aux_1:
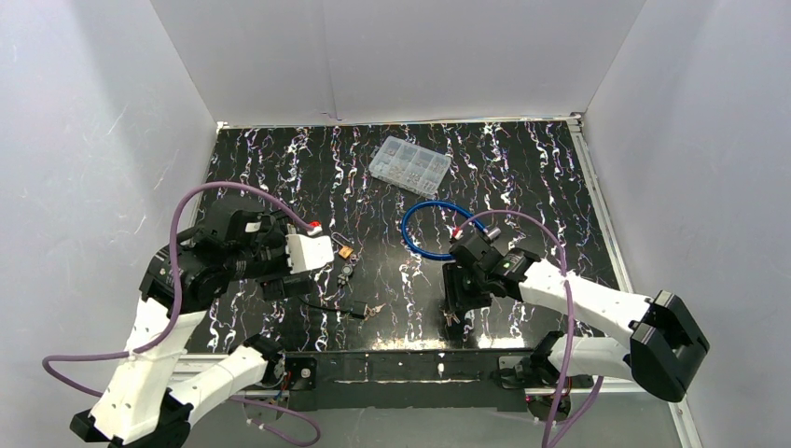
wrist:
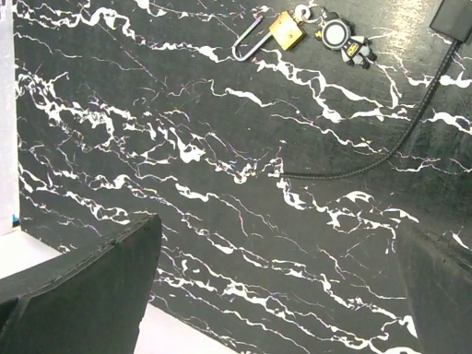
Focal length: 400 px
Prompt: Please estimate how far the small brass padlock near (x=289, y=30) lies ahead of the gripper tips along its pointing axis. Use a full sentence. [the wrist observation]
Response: The approach depth from the fingertips to the small brass padlock near (x=289, y=30) is about 283 mm.

